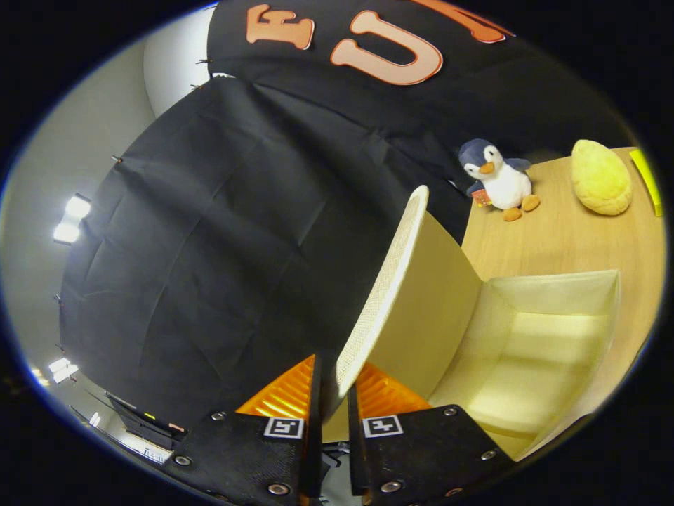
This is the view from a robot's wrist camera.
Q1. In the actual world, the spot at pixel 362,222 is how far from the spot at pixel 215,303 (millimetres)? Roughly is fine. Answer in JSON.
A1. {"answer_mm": 617}

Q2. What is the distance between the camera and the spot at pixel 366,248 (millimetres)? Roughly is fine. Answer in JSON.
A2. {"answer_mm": 858}

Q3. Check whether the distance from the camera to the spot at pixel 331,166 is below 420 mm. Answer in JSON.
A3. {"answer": false}

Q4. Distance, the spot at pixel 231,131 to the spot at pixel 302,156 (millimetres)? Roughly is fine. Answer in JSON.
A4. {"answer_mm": 304}

